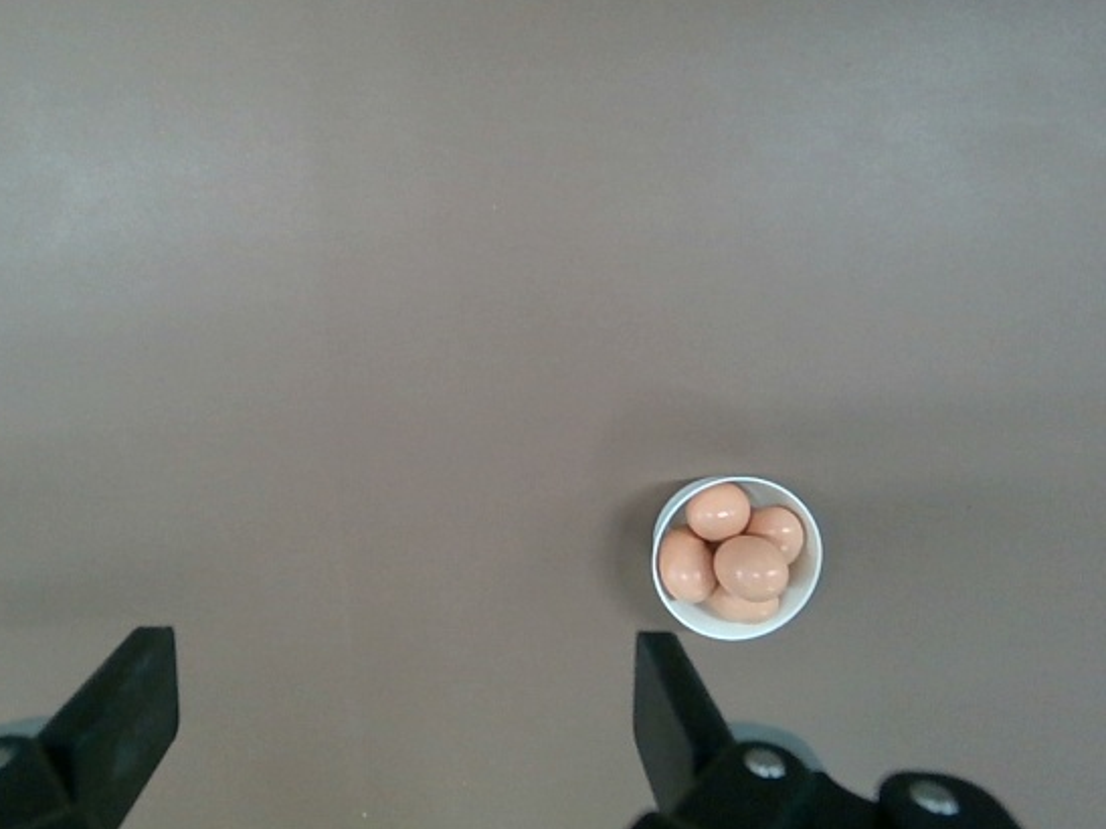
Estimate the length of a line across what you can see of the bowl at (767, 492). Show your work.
Physical size ≈ 11.4 cm
Edges: (736, 476), (736, 639)
Size in the image = 639 - 476 = 163 px
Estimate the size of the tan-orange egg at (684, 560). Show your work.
Physical size ≈ 5.0 cm
Edges: (679, 526), (690, 600)
Size in the image = √((690 - 679)² + (600 - 526)²) = 75 px
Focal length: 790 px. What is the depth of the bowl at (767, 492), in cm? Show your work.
Depth = focal length · physical size / size in the image = 790 · 11.4 / 163 = 55.3 cm
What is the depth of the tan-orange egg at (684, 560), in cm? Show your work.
Depth = focal length · physical size / size in the image = 790 · 5.0 / 75 = 52.7 cm
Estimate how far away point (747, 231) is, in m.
0.556
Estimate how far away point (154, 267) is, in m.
0.561
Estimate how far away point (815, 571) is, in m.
0.537
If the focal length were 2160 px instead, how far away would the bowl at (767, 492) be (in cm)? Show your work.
Depth = focal length · physical size / size in the image = 2160 · 11.4 / 163 = 151.1 cm
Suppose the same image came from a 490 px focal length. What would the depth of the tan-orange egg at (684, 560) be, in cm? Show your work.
Depth = focal length · physical size / size in the image = 490 · 5.0 / 75 = 32.7 cm
